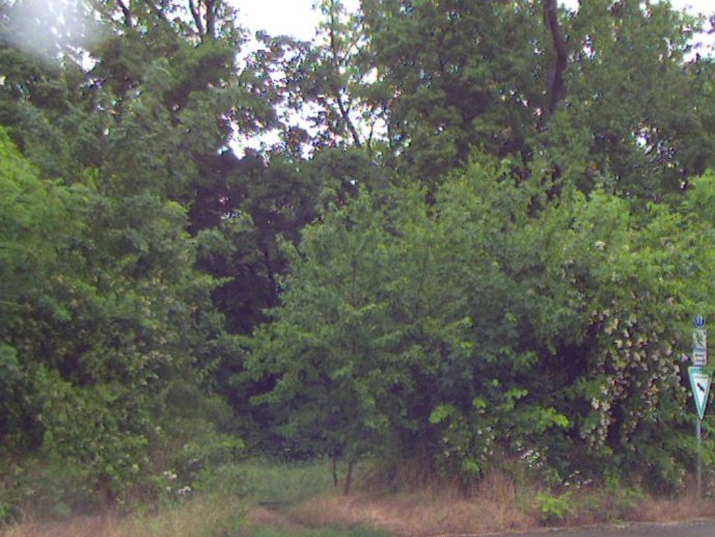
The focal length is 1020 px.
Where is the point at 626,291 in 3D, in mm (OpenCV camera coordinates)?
(3594, 303, 13693)

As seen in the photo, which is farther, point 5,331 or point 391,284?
point 391,284

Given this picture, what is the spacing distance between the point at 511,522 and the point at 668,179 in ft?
80.6

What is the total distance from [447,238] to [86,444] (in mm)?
5675

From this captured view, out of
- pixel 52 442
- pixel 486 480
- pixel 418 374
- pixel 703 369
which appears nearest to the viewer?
pixel 52 442

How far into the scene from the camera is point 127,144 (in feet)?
43.6

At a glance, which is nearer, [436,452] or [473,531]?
[473,531]

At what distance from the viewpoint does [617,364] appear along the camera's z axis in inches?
547

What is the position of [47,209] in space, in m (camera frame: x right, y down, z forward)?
(-3.37, -0.60, 11.20)

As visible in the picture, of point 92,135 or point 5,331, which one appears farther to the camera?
point 92,135

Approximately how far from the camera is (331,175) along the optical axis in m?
26.2

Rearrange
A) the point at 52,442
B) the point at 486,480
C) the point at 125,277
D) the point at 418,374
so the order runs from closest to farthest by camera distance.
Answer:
the point at 52,442 < the point at 125,277 < the point at 486,480 < the point at 418,374

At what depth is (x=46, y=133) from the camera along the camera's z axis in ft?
41.9

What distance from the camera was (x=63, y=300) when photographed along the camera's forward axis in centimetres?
1215

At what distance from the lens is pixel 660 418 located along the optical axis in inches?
605

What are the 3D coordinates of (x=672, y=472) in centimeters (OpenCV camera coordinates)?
(457, 284, 1461)

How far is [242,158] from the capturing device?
90.0 ft

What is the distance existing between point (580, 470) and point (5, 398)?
783 centimetres

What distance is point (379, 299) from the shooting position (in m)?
13.0

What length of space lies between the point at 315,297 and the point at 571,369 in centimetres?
376

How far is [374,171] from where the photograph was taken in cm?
2991

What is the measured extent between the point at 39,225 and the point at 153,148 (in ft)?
8.76

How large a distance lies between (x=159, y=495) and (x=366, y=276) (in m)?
3.98
